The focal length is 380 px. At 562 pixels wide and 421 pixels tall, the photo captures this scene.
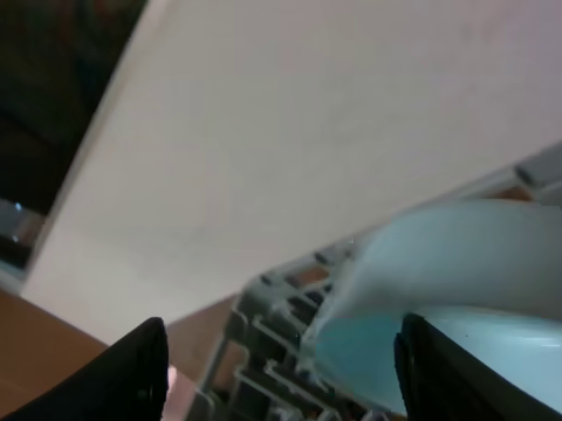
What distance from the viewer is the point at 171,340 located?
87.8cm

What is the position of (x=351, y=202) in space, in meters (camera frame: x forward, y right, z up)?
(0.485, 0.090, 0.010)

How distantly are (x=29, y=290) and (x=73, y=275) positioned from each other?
32.6cm

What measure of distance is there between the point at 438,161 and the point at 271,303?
0.815 ft

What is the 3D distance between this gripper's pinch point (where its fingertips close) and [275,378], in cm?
32.2

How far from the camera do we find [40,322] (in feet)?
3.962

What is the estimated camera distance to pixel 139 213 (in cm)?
65.1

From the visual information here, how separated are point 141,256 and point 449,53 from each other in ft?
2.136

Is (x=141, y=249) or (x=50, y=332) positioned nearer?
(x=141, y=249)

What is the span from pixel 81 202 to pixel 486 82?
0.658 m

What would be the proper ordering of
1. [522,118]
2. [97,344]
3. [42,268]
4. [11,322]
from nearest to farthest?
[522,118] → [42,268] → [11,322] → [97,344]

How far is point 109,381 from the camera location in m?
0.067

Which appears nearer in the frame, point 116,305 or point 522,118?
point 522,118

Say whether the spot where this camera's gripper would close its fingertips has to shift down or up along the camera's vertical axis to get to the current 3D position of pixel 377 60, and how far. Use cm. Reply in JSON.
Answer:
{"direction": "up", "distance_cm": 17.2}

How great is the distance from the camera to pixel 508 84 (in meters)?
0.330

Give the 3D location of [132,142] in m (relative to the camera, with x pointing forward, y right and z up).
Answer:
(0.528, -0.208, 0.096)

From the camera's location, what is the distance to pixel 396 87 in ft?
1.184

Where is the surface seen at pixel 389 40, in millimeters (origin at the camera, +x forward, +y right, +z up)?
(332, 95, 150)

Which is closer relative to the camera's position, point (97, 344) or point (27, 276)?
point (27, 276)

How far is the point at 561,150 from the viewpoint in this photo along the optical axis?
0.711 ft

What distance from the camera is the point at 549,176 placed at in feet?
0.750

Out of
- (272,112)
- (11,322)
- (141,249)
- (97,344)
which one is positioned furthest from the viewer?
(97,344)

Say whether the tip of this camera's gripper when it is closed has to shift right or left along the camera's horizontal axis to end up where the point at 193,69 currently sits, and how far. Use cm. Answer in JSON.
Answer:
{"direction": "left", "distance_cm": 9.5}

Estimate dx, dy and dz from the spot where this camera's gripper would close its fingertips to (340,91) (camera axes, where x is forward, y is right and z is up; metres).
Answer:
(0.286, 0.061, 0.154)

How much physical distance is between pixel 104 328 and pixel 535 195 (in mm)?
1236

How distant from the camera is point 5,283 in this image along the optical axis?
1.188 metres

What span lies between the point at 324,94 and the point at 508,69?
0.162 meters
